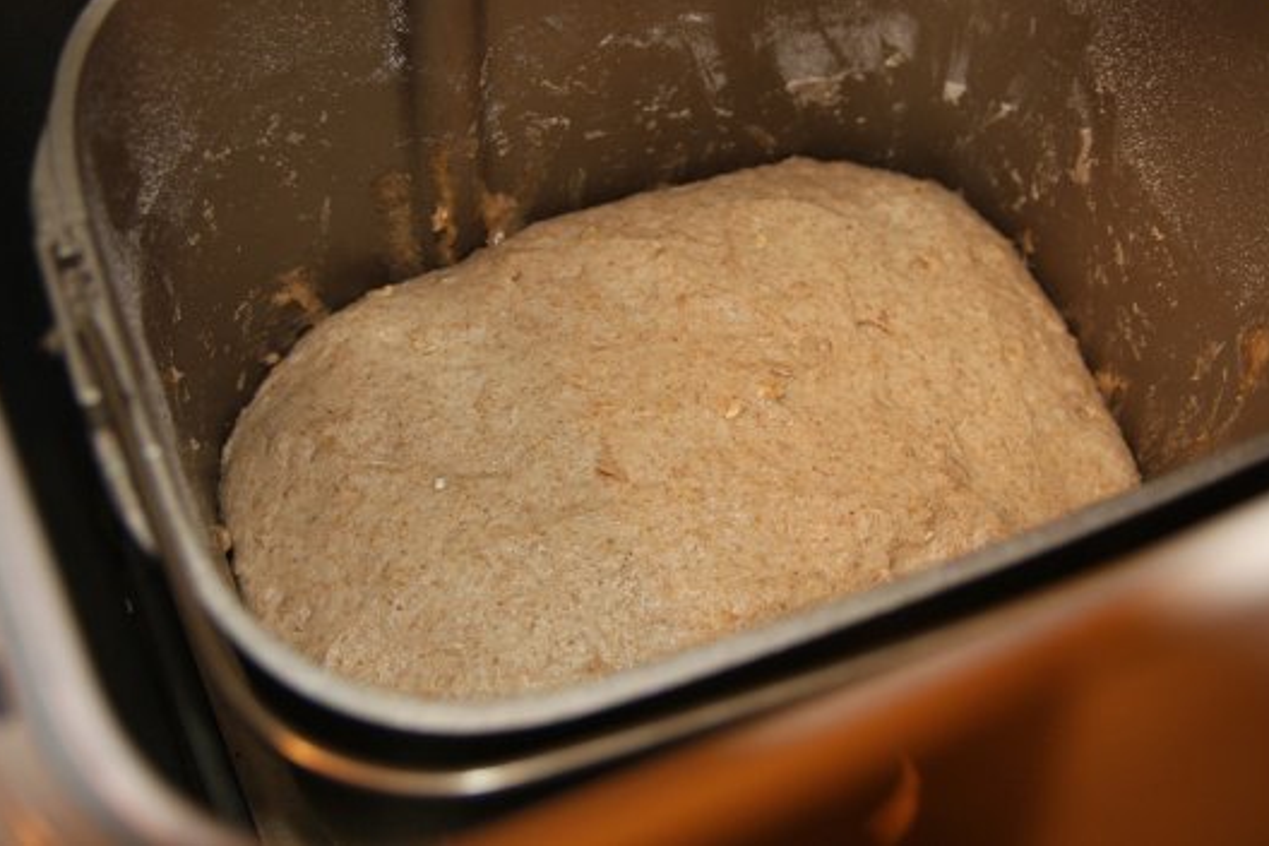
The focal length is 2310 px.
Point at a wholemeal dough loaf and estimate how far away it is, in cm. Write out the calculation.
Location: (654, 429)
Edge pixels: (229, 529), (1065, 335)
Size in the image = √((1065 − 229)² + (529 − 335)²) = 858 px
Physical size ≈ 16.5 cm
Distance = focal length × physical size ÷ size in the image = 2310 × 16.5 ÷ 858 = 44.4 cm
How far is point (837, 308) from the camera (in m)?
0.460
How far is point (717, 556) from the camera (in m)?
0.429
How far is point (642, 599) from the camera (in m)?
0.425
